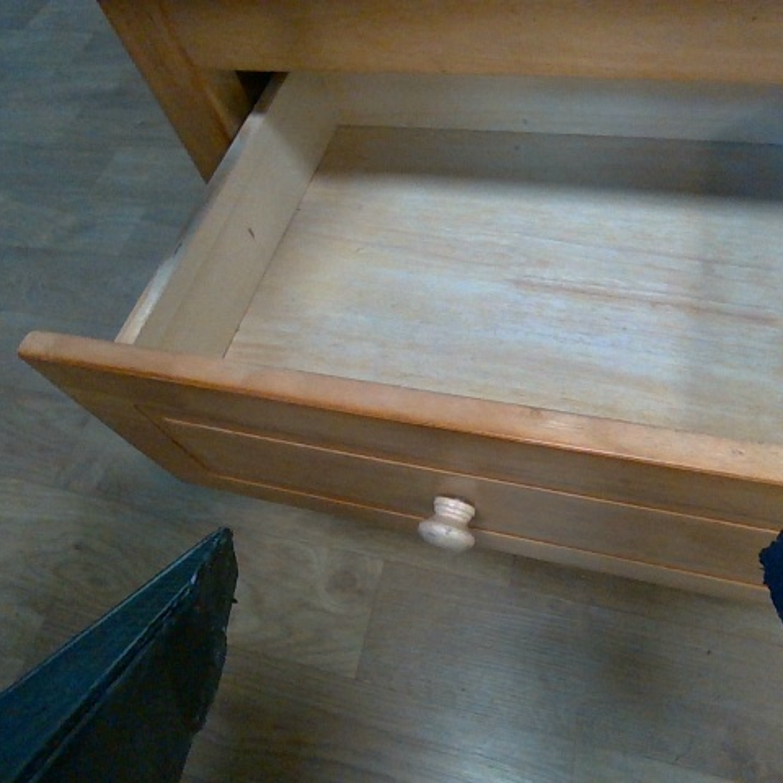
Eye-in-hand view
Input: The round knob: nearer than 9.3 cm to the end effector's fingertips? Answer yes or no.
Output: no
Input: Along the gripper's pointing direction, how far is the fingertip plane from the drawer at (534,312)? Reply in plain English.
Output: The remaining forward travel before the fingers are even with the drawer is 27 cm.
Input: lateral delta fingertips to the drawer
Reply in plain English.
Output: The left-right offset of the drawer with respect to the end effector is 5 cm to the right.
